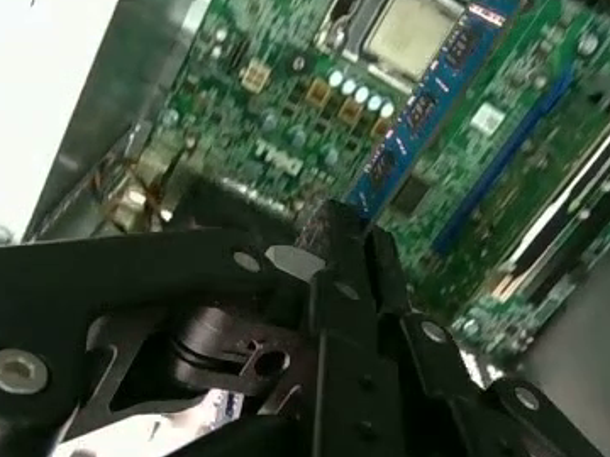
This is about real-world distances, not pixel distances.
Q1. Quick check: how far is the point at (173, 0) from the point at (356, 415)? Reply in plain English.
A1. The 3D distance between the point at (173, 0) and the point at (356, 415) comes to 232 millimeters.

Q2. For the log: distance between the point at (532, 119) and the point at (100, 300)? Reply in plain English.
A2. The distance separating the point at (532, 119) and the point at (100, 300) is roughly 284 millimeters.

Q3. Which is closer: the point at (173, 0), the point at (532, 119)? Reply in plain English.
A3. Weighing the point at (173, 0) against the point at (532, 119) for camera distance, the nearer is the point at (173, 0).

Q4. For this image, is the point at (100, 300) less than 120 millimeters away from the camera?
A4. Yes

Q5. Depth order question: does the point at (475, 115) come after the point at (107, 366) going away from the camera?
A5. Yes

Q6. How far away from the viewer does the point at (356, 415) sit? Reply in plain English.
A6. Relative to the camera, the point at (356, 415) sits at a depth of 86 millimeters.

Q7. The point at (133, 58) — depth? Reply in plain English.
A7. The depth of the point at (133, 58) is 256 millimeters.

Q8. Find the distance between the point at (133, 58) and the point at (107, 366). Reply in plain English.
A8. Going straight from the point at (133, 58) to the point at (107, 366) covers 183 millimeters.

